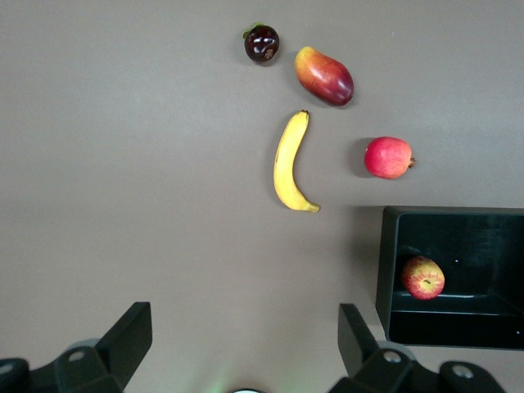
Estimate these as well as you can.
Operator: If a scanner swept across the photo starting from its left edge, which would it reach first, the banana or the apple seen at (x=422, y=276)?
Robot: the banana
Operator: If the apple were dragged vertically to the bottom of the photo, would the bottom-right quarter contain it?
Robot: yes
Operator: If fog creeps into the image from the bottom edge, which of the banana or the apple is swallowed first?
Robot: the apple
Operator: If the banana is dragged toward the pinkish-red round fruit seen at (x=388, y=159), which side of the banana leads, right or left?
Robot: right
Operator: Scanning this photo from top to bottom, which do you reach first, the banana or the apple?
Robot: the banana
